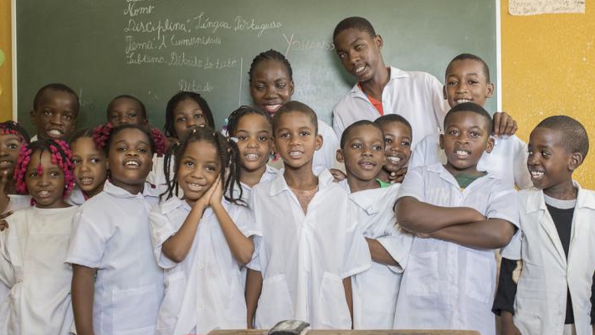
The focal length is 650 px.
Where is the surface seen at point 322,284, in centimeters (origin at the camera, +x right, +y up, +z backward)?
(9, -43, -240)

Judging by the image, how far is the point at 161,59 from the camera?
3.74 m

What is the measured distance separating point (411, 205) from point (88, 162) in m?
1.34

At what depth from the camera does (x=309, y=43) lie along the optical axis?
3.69 metres

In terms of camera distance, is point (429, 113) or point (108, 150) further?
point (429, 113)

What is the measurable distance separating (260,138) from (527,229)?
1099 millimetres

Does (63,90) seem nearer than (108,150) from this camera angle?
No

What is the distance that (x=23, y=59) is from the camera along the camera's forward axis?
376 cm

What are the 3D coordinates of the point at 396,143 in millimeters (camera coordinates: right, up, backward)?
(430, 104, -2826)

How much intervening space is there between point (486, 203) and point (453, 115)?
37 cm

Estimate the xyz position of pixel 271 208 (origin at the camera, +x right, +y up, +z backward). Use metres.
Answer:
(-0.10, -0.16, -2.49)

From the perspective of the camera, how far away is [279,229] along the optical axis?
2467mm

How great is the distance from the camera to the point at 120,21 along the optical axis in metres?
3.75

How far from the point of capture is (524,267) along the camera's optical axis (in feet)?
8.13

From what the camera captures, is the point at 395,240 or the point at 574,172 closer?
the point at 395,240

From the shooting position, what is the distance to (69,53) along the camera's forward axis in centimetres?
375

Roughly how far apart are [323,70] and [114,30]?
1.24m

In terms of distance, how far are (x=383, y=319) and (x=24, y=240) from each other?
1.47 metres

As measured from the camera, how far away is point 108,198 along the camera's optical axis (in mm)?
2499

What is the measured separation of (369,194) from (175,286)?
2.79 feet

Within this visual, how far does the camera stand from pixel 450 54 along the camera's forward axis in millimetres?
3649
